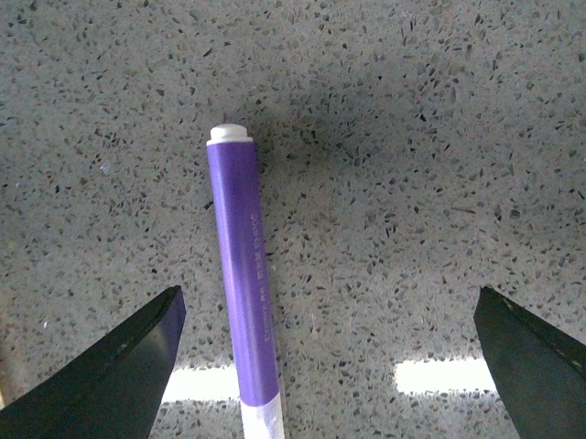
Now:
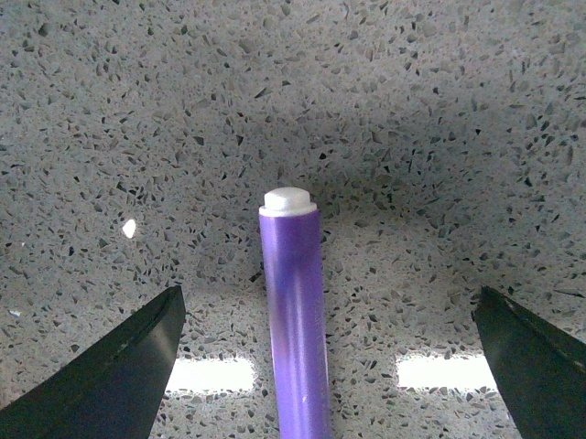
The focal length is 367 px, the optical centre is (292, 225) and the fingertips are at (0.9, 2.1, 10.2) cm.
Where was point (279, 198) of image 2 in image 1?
[221, 129]
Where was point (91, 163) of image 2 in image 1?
[73, 114]
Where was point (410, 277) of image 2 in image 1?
[334, 200]
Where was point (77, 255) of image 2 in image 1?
[62, 192]
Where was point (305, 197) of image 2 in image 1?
[242, 130]
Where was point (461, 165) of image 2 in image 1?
[368, 106]
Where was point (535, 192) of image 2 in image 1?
[429, 126]
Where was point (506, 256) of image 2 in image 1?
[411, 180]
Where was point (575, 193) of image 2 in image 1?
[460, 126]
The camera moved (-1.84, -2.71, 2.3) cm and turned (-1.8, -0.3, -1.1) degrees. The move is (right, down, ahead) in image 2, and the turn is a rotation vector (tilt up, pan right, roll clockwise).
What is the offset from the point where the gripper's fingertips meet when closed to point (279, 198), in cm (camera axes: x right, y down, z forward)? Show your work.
Match in image 1: (221, 129)
Lens distortion: small
Without the rotation = (221, 129) rotated by (1.8, 0.3, 1.1) degrees = (224, 115)
Shift in y = 115 − 198 = -83 px
Pixels from centre = 115 − 225 = -110 px
Depth = (focal length × move down − pixels from centre × move ahead) / shift = (367 × (-2.71) − (-110) × 2.3) / (-83) = (-994.57 − (-253)) / (-83) = -741.57 / (-83) = 8.9 cm
Right of the camera = (x − centre x) × depth / focal length = (279 − 292) × 8.9 / 367 = -0.3 cm
Down from the camera = (y − centre y) × depth / focal length = (198 − 225) × 8.9 / 367 = -0.7 cm
From the fingertips = (right, down, depth) − fingertips = (-0.3, -0.7, 8.9) − (0.9, 2.1, 10.2) = (-1.2, -2.8, -1.3) cm
Between the fingers? no
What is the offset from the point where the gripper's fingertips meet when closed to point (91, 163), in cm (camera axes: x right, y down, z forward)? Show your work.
Match in image 1: (73, 114)
Lens distortion: small
Without the rotation = (73, 114) rotated by (1.8, 0.3, 1.1) degrees = (76, 97)
Shift in y = 97 − 163 = -66 px
Pixels from centre = 97 − 225 = -128 px
Depth = (focal length × move down − pixels from centre × move ahead) / shift = (367 × (-2.71) − (-128) × 2.3) / (-66) = (-994.57 − (-294.4)) / (-66) = -700.17 / (-66) = 10.6 cm
Right of the camera = (x − centre x) × depth / focal length = (91 − 292) × 10.6 / 367 = -5.8 cm
Down from the camera = (y − centre y) × depth / focal length = (163 − 225) × 10.6 / 367 = -1.8 cm
From the fingertips = (right, down, depth) − fingertips = (-5.8, -1.8, 10.6) − (0.9, 2.1, 10.2) = (-6.7, -3.9, 0.4) cm
Between the fingers? no
